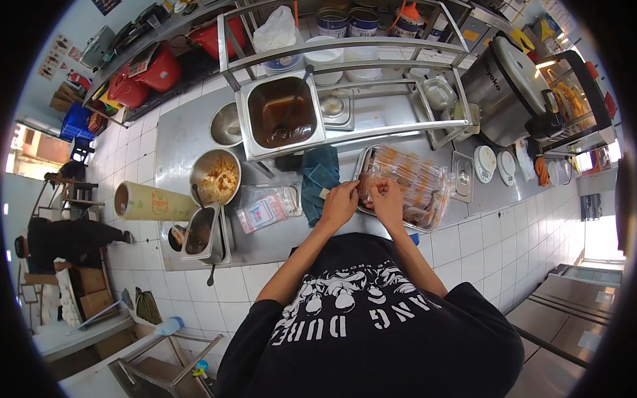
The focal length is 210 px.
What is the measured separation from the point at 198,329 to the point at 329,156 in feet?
6.287

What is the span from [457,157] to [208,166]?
91.0 cm

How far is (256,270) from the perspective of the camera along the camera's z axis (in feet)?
4.924

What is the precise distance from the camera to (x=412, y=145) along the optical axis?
694 millimetres

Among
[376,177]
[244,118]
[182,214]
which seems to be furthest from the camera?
[182,214]

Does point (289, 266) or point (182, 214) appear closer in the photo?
point (289, 266)

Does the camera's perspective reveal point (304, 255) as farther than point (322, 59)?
No

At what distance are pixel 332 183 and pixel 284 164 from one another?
0.157 metres

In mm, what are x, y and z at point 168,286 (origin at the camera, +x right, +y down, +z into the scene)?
(-1413, 816, 1425)

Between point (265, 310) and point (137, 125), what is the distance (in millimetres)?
2821

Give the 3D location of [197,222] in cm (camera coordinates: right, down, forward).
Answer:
(-36.4, 6.9, 53.9)

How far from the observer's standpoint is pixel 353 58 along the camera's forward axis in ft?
1.975

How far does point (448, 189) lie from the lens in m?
0.535

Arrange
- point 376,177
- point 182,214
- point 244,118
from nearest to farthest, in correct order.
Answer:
point 244,118, point 376,177, point 182,214

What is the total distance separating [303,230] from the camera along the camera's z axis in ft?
2.067

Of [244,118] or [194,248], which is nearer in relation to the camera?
[244,118]

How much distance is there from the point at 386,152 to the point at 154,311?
2499 millimetres

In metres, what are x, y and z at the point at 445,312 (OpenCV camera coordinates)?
(0.167, 0.148, 0.199)

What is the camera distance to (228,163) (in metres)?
0.652

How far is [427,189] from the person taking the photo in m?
0.558

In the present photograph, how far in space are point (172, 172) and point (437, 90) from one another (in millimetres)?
1105

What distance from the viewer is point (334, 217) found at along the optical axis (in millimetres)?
458

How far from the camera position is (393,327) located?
0.199m
